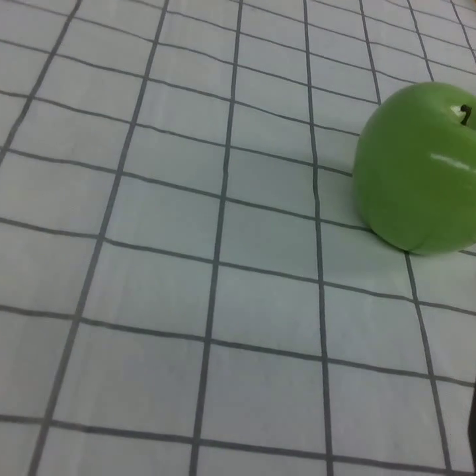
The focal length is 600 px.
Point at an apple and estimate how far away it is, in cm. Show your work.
Pixel: (438, 172)
Endpoints: (396, 247), (475, 97)
Size in pixels = sqrt((475 - 396)^2 + (247 - 97)^2) = 170 px
Physical size: about 7.7 cm
Distance from the camera = focal length * physical size / size in pixels = 600 * 7.7 / 170 = 27.2 cm
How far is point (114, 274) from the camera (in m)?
0.234
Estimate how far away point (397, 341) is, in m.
0.257
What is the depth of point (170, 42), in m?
0.357
